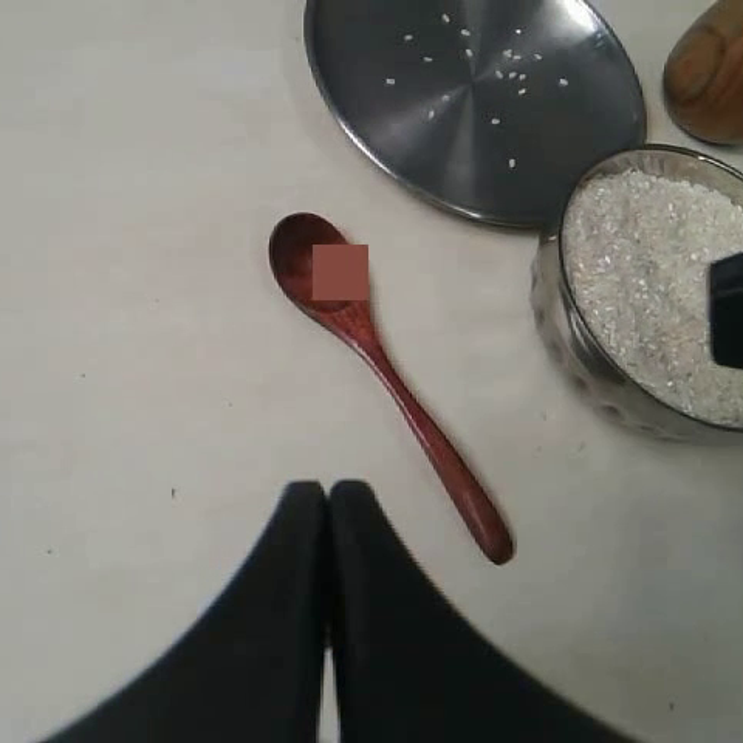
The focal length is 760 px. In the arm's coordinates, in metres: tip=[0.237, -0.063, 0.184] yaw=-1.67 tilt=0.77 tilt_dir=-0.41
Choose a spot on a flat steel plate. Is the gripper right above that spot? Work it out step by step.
Flat steel plate: pixel (475, 93)
Going straight down, the gripper lands at: (176, 593)
Gap right in the picture ≈ 0.149 m
Gap up in the picture ≈ 0.270 m
Picture right, in the arm's axes = (cos(yaw), sin(yaw)) = (cos(-1.67), sin(-1.67)) = (-0.099, -0.995)
Picture up, in the arm's axes = (-sin(yaw), cos(yaw)) = (0.995, -0.099)
Move = gap right × picture right + gap up × picture up = 0.149 × (-0.099, -0.995) + 0.270 × (0.995, -0.099) = (0.254, -0.175) m
Goal = tip + move = (0.237, -0.063) + (0.254, -0.175) = (0.491, -0.238) m
Length of the move = √(0.254² + (-0.175)²) = 0.308 m
Lined up (within 0.02 m)? 0.308 ≥ 0.02, so no
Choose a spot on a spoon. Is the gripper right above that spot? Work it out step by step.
Spoon: pixel (390, 387)
Going straight down, the gripper lands at: (176, 593)
Gap right in the picture ≈ 0.088 m
Gap up in the picture ≈ 0.088 m
Picture right, in the arm's axes = (cos(yaw), sin(yaw)) = (cos(-1.67), sin(-1.67)) = (-0.099, -0.995)
Picture up, in the arm's axes = (-sin(yaw), cos(yaw)) = (0.995, -0.099)
Move = gap right × picture right + gap up × picture up = 0.088 × (-0.099, -0.995) + 0.088 × (0.995, -0.099) = (0.079, -0.096) m
Goal = tip + move = (0.237, -0.063) + (0.079, -0.096) = (0.316, -0.159) m
Length of the move = √(0.079² + (-0.096)²) = 0.124 m
Lined up (within 0.02 m)? 0.124 ≥ 0.02, so no
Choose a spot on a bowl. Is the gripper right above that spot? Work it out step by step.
Bowl: pixel (553, 310)
Going straight down, the gripper lands at: (176, 593)
Gap right in the picture ≈ 0.145 m
Gap up in the picture ≈ 0.115 m
Picture right, in the arm's axes = (cos(yaw), sin(yaw)) = (cos(-1.67), sin(-1.67)) = (-0.099, -0.995)
Picture up, in the arm's axes = (-sin(yaw), cos(yaw)) = (0.995, -0.099)
Move = gap right × picture right + gap up × picture up = 0.145 × (-0.099, -0.995) + 0.115 × (0.995, -0.099) = (0.100, -0.156) m
Goal = tip + move = (0.237, -0.063) + (0.100, -0.156) = (0.337, -0.219) m
Length of the move = √(0.100² + (-0.156)²) = 0.185 m
Lined up (within 0.02 m)? 0.185 ≥ 0.02, so no
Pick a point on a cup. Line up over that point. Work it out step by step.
Cup: pixel (739, 62)
Going straight down, the gripper lands at: (176, 593)
Gap right in the picture ≈ 0.269 m
Gap up in the picture ≈ 0.269 m
Picture right, in the arm's axes = (cos(yaw), sin(yaw)) = (cos(-1.67), sin(-1.67)) = (-0.099, -0.995)
Picture up, in the arm's axes = (-sin(yaw), cos(yaw)) = (0.995, -0.099)
Move = gap right × picture right + gap up × picture up = 0.269 × (-0.099, -0.995) + 0.269 × (0.995, -0.099) = (0.241, -0.294) m
Goal = tip + move = (0.237, -0.063) + (0.241, -0.294) = (0.478, -0.357) m
Length of the move = √(0.241² + (-0.294)²) = 0.380 m
Already lined up (within 0.02 m)? 0.380 ≥ 0.02, so no
